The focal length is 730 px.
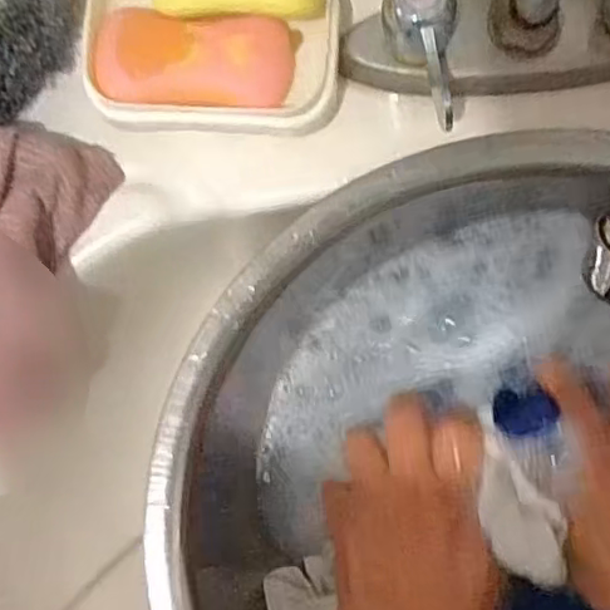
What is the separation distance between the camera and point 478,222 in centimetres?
41.3

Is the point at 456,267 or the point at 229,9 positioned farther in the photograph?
the point at 456,267

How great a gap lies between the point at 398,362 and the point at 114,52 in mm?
223

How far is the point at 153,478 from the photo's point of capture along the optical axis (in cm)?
36.7

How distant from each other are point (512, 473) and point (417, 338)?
92 millimetres

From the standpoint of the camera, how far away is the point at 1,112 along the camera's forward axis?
379mm

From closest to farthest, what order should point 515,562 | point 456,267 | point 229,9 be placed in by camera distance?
point 229,9 → point 515,562 → point 456,267

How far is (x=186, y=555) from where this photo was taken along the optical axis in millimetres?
371

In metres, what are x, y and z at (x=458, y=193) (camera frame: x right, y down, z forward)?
(0.087, -0.063, 0.415)

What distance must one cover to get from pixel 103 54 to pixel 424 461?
0.857 feet

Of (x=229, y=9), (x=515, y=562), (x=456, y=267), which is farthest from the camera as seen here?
(x=456, y=267)

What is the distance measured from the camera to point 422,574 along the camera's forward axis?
37.0 centimetres

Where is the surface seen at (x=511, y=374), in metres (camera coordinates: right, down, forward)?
(0.114, 0.039, 0.402)

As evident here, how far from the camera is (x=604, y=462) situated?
0.381m

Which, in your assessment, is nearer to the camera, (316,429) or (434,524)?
(434,524)

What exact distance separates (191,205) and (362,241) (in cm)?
10.5

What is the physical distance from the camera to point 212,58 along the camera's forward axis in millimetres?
340

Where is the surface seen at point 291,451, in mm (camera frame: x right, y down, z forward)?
(-8, 88, 439)

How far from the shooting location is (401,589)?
0.367 metres

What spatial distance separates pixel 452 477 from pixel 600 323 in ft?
0.398

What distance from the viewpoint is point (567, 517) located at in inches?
14.66

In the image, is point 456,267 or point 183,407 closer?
point 183,407

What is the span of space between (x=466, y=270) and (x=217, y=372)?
0.498ft
